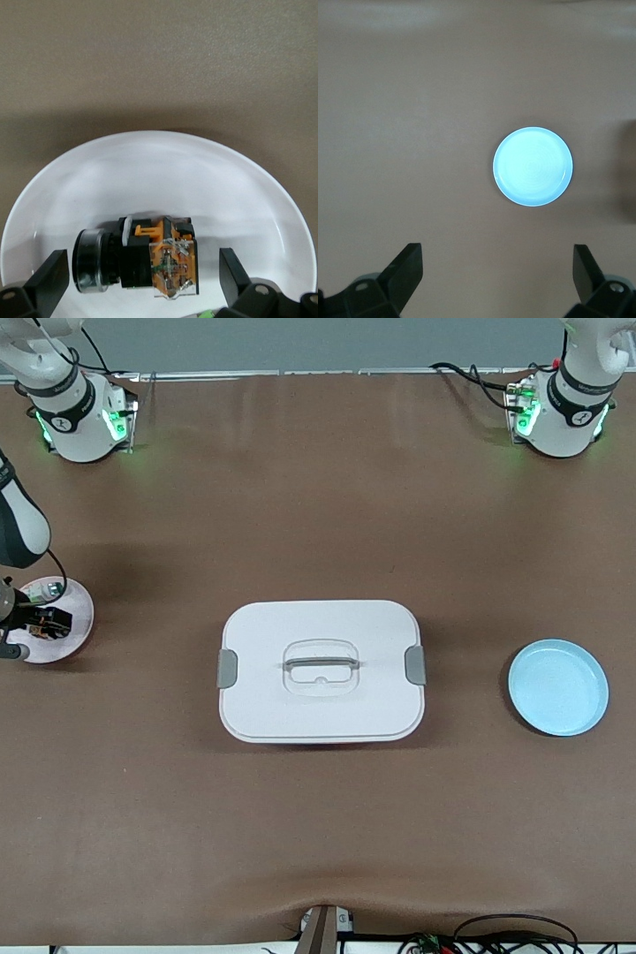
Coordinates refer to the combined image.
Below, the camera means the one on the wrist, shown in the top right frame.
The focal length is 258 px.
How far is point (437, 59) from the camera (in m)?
0.599
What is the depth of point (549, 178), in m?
0.614
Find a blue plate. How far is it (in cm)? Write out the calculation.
Position in the image: (532, 166)
Edges: (493, 166), (573, 166)
Size in the image = 573 − 493 = 80 px
True size ≈ 18.8 cm
Depth = focal length × true size / size in the image = 258 × 18.8 / 80 = 60.6 cm
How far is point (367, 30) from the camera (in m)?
0.591
